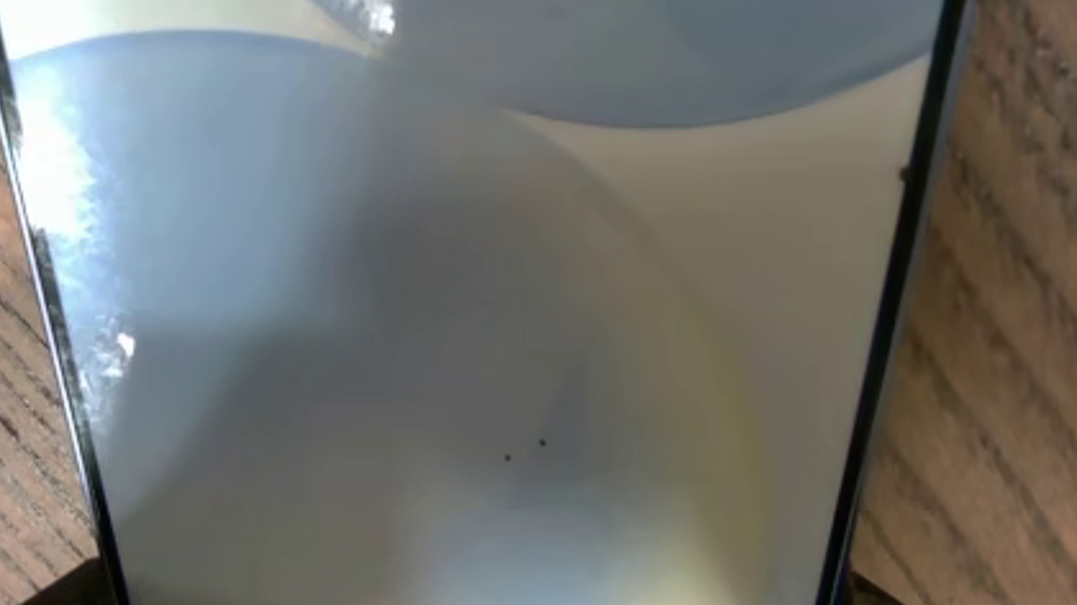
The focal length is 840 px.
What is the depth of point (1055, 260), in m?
0.079
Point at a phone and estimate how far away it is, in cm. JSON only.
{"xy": [475, 121], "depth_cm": 6.6}
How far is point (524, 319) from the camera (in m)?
0.072
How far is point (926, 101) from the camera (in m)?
0.064
